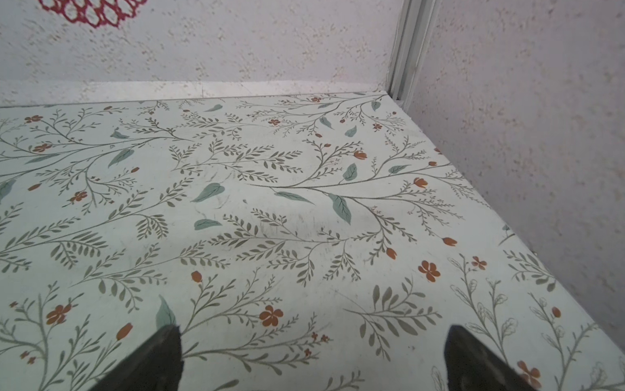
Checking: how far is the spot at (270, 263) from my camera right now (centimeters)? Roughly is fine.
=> 22 centimeters
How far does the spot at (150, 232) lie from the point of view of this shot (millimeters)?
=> 232 millimeters
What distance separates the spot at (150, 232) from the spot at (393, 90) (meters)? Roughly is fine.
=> 0.43 meters
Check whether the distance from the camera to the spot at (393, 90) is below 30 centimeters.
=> no
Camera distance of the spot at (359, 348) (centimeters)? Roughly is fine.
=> 18 centimeters
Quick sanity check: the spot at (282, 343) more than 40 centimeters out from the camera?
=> no
